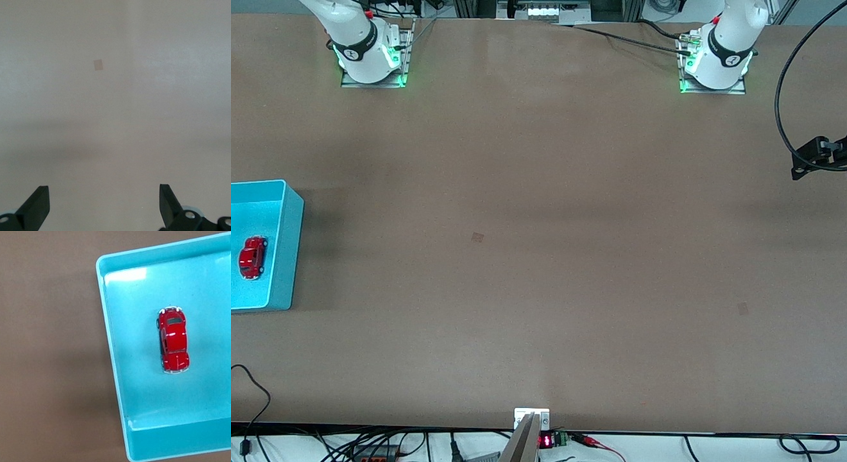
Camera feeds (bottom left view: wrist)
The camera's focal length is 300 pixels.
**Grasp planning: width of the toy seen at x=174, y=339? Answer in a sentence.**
It measures about 1.7 inches.

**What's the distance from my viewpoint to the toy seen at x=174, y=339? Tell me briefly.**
19.3 inches from the camera.

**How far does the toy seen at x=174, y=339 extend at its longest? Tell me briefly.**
Around 4.4 inches, longest side.

